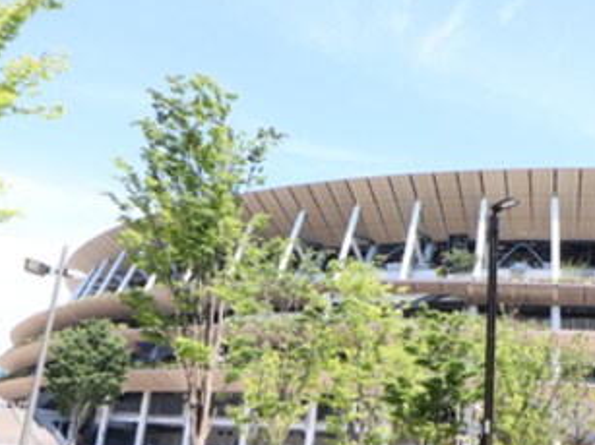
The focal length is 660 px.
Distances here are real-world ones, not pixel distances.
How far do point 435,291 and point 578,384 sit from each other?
21.6 m

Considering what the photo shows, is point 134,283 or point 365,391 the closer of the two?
point 365,391

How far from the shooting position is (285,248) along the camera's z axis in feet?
66.2

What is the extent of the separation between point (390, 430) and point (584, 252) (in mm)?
43437

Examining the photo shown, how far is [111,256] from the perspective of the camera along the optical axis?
235 ft

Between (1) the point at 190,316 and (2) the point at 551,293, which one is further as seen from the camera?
(2) the point at 551,293

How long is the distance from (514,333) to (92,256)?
58.0 m

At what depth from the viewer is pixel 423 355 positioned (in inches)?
760

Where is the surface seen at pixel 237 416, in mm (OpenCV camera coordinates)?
(-1412, 4977, 16694)

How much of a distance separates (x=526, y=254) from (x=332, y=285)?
43198mm

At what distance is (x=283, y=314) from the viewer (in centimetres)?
1849

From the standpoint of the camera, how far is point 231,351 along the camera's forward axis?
693 inches

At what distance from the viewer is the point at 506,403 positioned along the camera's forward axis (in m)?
22.4

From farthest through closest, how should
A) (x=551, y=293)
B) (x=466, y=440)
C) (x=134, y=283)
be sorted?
(x=134, y=283)
(x=551, y=293)
(x=466, y=440)

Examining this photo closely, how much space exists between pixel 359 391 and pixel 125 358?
37.5m

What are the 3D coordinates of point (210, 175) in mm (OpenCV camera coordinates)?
(-2361, -1279, 19507)

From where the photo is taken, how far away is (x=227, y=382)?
58.2ft

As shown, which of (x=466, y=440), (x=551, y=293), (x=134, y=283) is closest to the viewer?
(x=466, y=440)

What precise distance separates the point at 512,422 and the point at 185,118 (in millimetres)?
14987

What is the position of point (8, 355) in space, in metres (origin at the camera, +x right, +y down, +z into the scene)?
(-32.91, 15.83, 80.46)

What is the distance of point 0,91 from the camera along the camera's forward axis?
15.5m

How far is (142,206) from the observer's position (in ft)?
64.1
